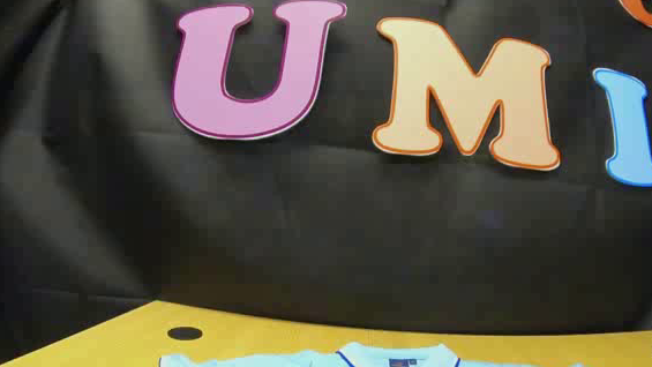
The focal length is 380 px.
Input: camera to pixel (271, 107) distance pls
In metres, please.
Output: 0.607 metres
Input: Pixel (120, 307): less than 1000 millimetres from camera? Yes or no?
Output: yes
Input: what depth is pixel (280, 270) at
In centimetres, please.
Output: 59.2 centimetres
